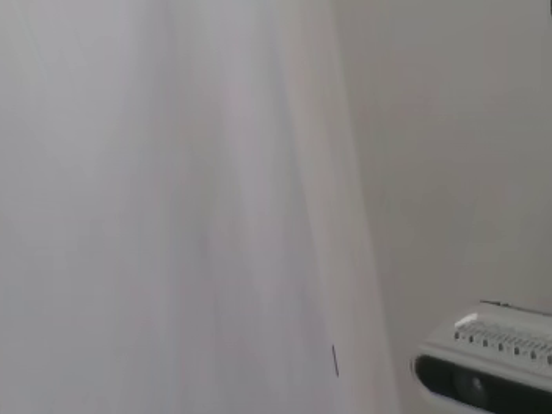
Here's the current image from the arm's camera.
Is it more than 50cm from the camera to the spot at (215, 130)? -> yes
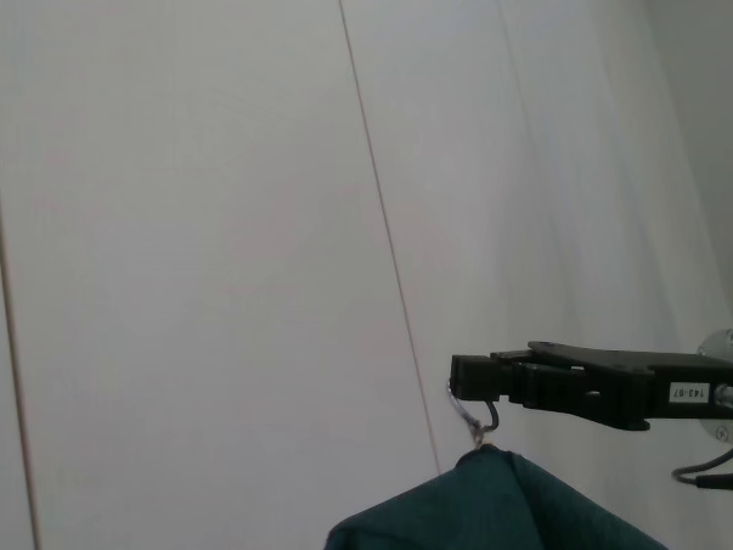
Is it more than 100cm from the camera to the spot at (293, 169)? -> no
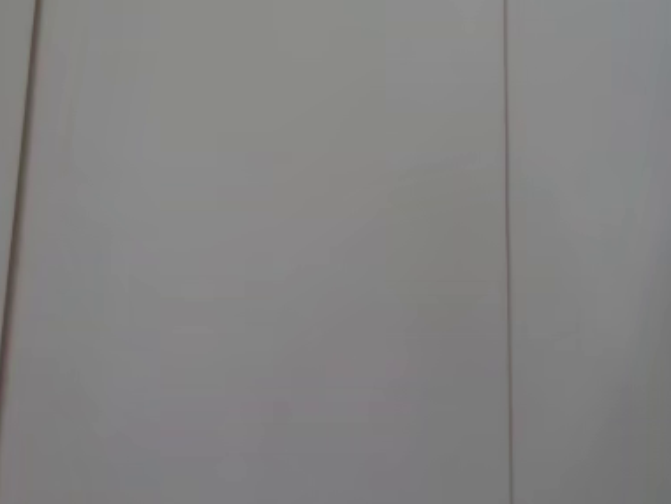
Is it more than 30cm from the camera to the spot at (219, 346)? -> yes
